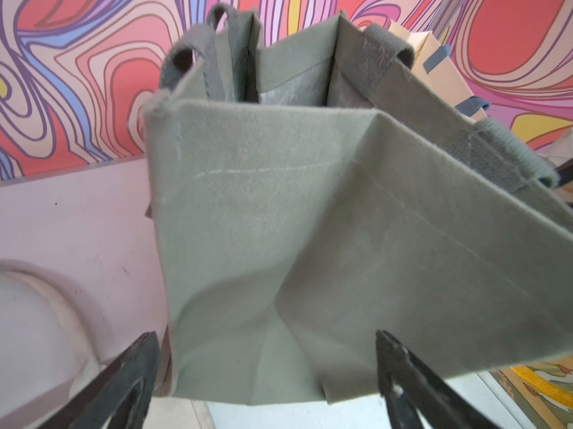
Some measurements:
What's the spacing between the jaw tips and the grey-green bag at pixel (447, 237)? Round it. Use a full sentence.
From the end effector fingertips to the grey-green bag at pixel (447, 237) it is 9 cm.

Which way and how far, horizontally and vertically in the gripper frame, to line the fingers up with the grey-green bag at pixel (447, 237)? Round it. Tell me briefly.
Shift 8 cm to the right and 3 cm up.

